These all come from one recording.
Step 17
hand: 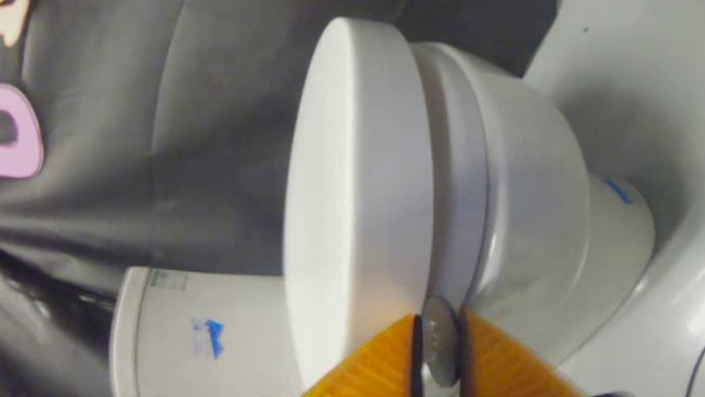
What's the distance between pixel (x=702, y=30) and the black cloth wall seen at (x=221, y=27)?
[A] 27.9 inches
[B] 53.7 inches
[A] 27.9 inches
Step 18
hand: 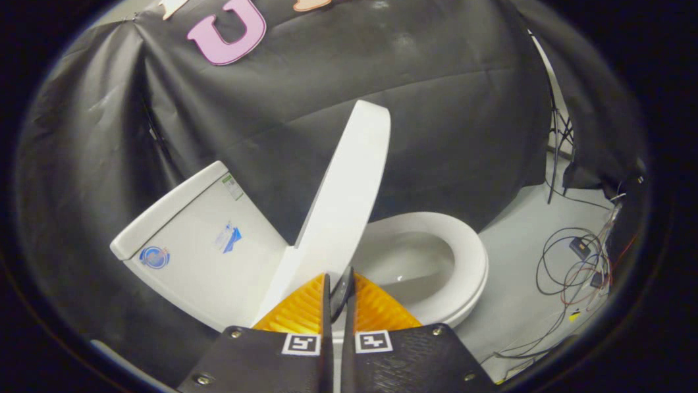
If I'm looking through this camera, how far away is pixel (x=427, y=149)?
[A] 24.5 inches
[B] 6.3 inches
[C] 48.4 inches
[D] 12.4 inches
[A] 24.5 inches
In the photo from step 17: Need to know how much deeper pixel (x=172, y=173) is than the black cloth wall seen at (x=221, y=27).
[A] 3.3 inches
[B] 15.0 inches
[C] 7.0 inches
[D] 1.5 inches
[C] 7.0 inches
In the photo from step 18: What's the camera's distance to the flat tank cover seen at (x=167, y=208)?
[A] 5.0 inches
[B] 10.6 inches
[B] 10.6 inches
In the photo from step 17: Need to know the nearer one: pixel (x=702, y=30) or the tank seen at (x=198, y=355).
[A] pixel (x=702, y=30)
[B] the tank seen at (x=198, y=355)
[A] pixel (x=702, y=30)
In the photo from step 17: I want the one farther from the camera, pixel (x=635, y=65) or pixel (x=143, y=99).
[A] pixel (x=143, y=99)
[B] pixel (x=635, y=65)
[A] pixel (x=143, y=99)
